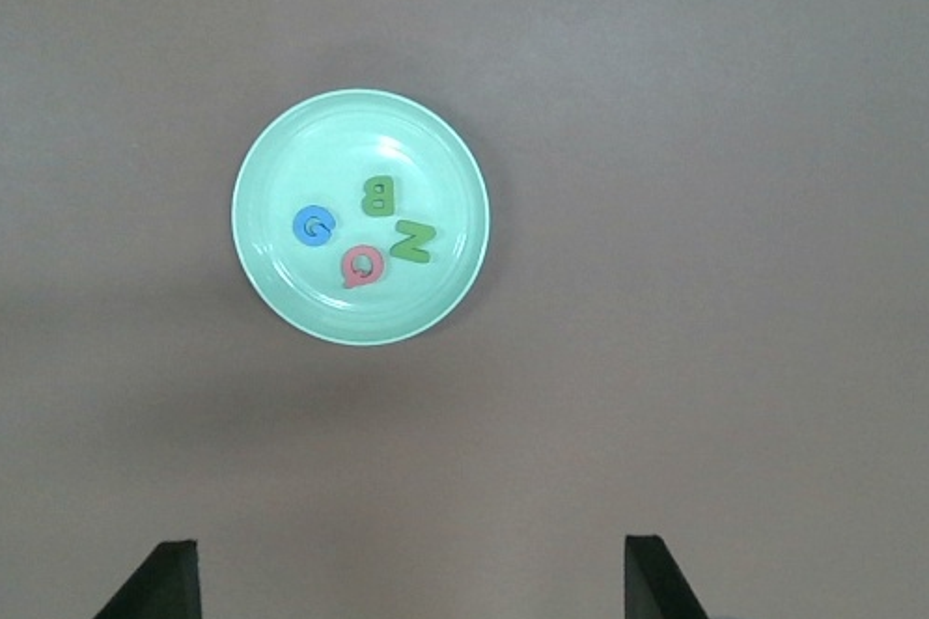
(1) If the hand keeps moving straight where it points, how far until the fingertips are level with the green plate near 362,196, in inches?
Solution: 16.7 inches.
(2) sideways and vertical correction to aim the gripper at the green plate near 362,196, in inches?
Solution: Left: 2.4 inches, up: 3.3 inches.
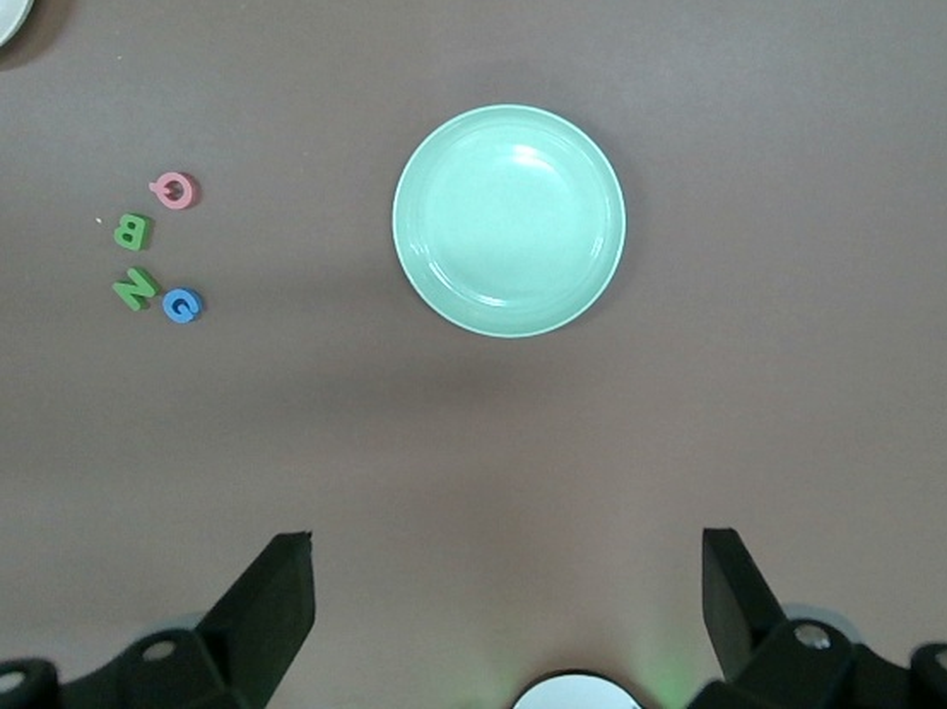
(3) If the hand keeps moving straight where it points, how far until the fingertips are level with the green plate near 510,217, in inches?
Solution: 17.0 inches.
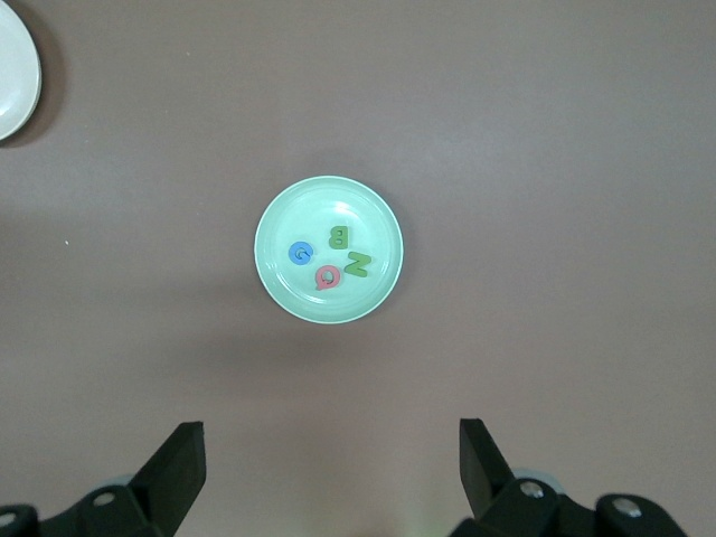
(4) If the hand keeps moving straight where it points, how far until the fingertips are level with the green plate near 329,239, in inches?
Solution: 17.4 inches.
